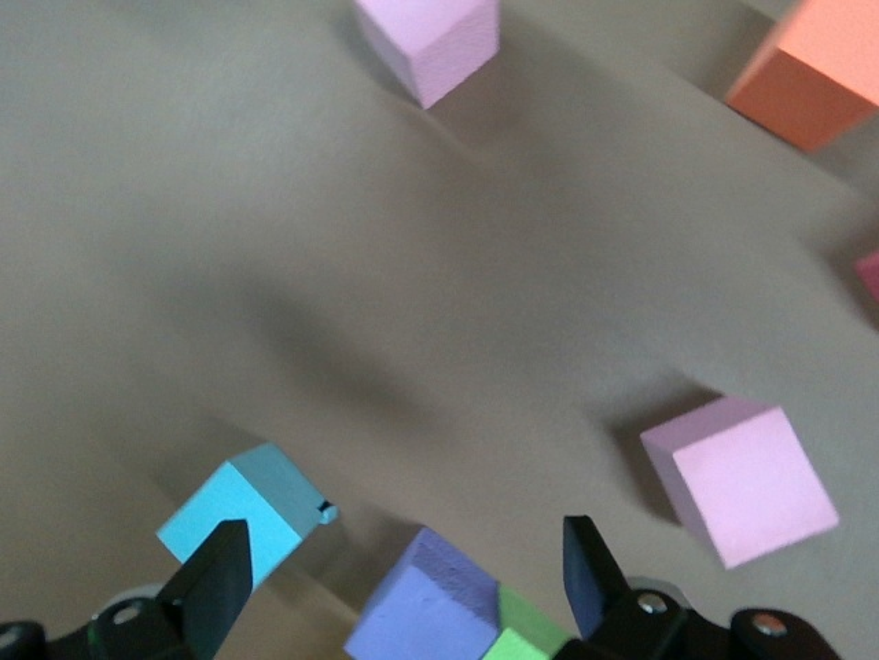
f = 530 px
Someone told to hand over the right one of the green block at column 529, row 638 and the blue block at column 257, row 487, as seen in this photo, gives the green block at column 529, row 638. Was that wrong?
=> no
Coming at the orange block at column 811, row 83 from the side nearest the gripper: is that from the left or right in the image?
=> left
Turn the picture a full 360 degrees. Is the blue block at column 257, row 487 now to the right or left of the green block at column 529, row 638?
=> left
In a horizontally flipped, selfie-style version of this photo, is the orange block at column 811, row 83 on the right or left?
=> left
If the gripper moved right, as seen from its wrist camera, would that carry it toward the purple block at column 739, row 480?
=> yes
